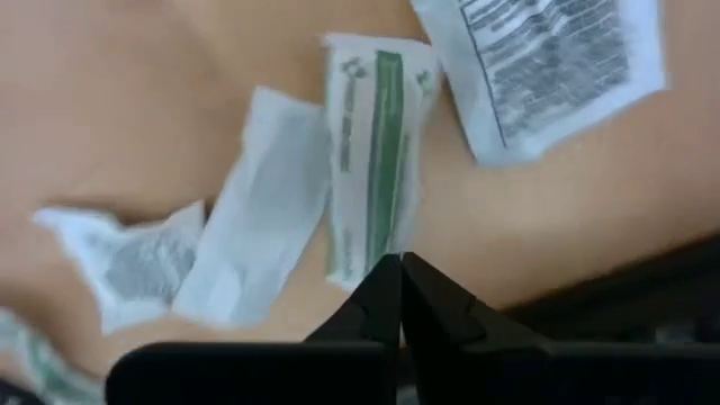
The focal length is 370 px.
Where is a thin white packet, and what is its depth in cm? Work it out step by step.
Location: (271, 203)
Edge pixels: (218, 198), (312, 234)
Apparent size = sqrt((312 - 218)^2 + (234 - 198)^2) = 101 px
True size ≈ 3.4 cm
Depth = focal length * true size / apparent size = 370 * 3.4 / 101 = 12.5 cm
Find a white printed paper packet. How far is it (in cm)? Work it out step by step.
Location: (554, 62)
Edge pixels: (450, 82), (665, 82)
Apparent size = 665 - 450 = 215 px
True size ≈ 6.0 cm
Depth = focal length * true size / apparent size = 370 * 6.0 / 215 = 10.3 cm
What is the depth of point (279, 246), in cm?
13.3
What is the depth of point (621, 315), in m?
0.14
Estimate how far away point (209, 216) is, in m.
0.13
